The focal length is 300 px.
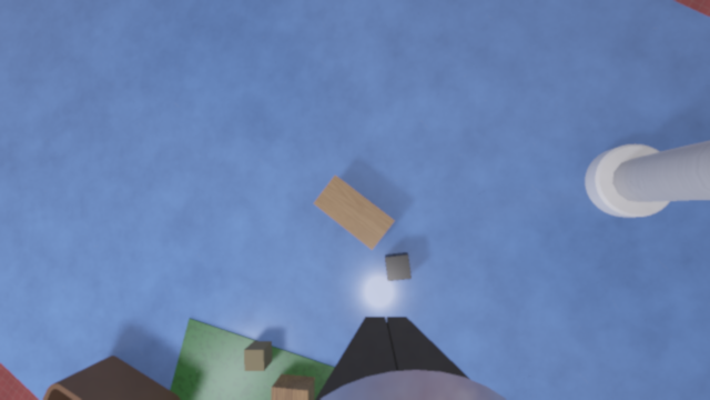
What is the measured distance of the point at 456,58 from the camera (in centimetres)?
42.2

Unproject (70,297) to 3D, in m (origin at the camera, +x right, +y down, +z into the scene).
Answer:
(-0.463, 0.158, 0.482)

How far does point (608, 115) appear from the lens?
1.283 feet

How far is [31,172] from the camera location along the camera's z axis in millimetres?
505

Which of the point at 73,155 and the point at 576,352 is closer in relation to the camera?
the point at 576,352

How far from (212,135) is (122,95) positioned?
178 millimetres

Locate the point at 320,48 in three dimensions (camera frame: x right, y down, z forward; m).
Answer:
(-0.053, -0.230, 0.450)

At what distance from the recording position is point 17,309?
494 millimetres

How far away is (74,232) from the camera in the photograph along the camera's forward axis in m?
0.488

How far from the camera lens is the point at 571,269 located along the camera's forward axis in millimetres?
386

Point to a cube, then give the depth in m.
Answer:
[257,356], 0.403 m

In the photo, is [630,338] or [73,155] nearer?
[630,338]

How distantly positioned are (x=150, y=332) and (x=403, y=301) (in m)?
0.393

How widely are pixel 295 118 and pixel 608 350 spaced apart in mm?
522

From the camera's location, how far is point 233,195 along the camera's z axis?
1.491 ft

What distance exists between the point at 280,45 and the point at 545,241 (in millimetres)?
476

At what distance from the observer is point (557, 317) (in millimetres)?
385

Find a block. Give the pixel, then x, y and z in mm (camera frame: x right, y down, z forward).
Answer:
(354, 212), at (-1, 17, 394)

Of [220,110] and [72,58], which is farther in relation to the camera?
[72,58]
